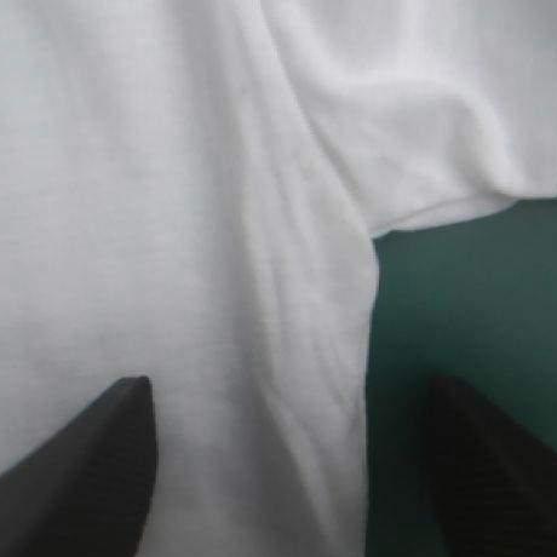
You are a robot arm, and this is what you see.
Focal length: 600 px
Which direction along each gripper axis, and how far, to get the fingertips on the T-shirt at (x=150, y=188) in inches? -> 1.1 inches to the left, then 1.7 inches up, then 0.7 inches forward
